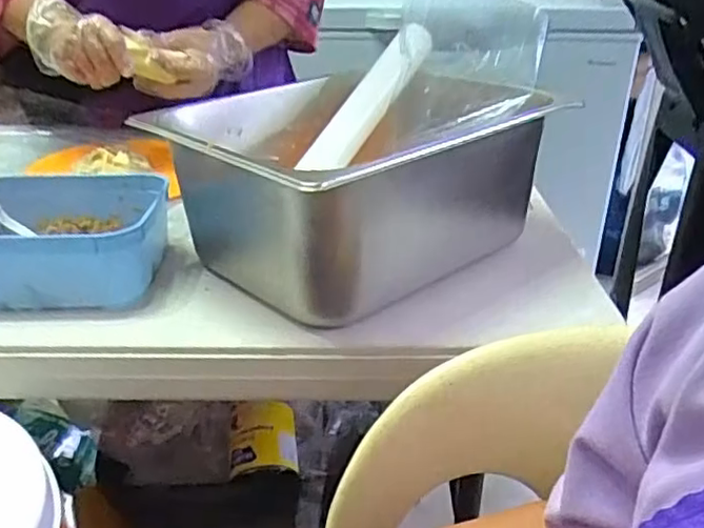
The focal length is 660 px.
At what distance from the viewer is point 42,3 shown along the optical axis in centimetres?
82.8

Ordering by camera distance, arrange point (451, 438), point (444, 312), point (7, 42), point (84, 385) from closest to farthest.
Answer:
point (451, 438) → point (84, 385) → point (444, 312) → point (7, 42)

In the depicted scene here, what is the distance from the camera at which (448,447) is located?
43.7cm

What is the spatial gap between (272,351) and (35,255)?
204 mm

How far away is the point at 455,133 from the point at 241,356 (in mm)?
303

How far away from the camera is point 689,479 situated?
0.24 m

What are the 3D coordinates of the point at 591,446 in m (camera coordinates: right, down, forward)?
(0.107, 0.081, 0.298)

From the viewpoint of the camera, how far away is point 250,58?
0.93 meters

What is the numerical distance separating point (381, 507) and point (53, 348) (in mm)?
270

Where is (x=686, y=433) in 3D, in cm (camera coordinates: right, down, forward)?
(12.2, 6.2, 24.4)

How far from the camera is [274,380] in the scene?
0.50 metres

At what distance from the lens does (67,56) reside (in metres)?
0.78

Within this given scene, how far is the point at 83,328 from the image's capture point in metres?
0.52

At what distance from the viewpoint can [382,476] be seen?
16.92 inches

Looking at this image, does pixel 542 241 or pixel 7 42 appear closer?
pixel 542 241

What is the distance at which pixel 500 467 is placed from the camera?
17.58 inches

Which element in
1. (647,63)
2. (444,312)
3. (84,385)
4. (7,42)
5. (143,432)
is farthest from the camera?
(647,63)

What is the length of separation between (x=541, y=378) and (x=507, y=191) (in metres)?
0.21

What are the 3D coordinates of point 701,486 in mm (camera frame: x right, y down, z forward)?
(120, 77, 230)

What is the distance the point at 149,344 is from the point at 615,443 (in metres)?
0.34

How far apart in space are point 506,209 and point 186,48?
0.46 meters

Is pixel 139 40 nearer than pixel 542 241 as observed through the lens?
No

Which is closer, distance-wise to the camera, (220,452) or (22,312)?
(22,312)
